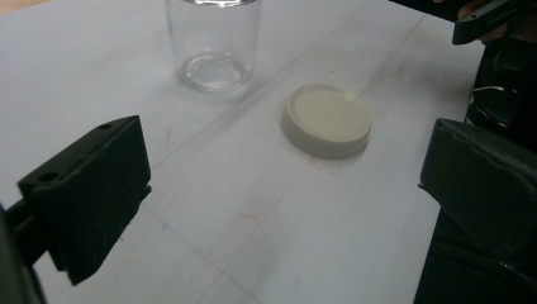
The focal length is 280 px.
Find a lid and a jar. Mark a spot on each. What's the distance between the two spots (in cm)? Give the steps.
Lid: pixel (327, 119), depth ≈ 24.8 cm
Jar: pixel (213, 43), depth ≈ 24.5 cm
Offset across the image ≈ 12.2 cm
Depth offset = 24.8 − 24.5 = 0.3 cm
Distance = √(offset across the image² + depth offset²) = √(12.2² + 0.3²) = 12.2 cm
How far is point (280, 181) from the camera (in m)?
0.221
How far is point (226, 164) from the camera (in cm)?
22.5
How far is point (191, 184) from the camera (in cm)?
20.8
